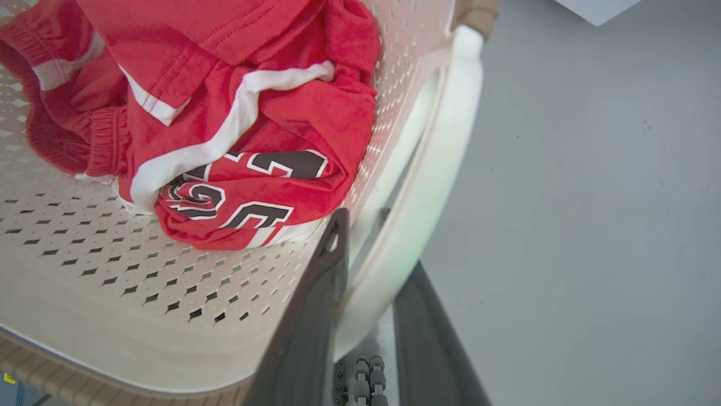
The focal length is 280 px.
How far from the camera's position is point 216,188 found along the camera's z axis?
0.174m

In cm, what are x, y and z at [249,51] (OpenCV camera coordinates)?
(-6.2, -8.6, 15.8)

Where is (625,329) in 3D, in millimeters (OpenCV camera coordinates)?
(377, 181, 372)

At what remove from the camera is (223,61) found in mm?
166

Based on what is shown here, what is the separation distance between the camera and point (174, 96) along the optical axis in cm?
16.1

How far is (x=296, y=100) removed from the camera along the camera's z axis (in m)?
0.171

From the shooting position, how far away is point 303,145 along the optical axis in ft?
0.629

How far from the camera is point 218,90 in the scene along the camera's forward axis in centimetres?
16.6

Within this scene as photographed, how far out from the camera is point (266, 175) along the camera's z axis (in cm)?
18.2

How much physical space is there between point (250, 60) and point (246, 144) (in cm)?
5.1

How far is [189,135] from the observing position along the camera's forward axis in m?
0.168

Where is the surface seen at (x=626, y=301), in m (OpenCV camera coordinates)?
(0.372, 0.140, 0.367)

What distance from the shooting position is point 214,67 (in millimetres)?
167
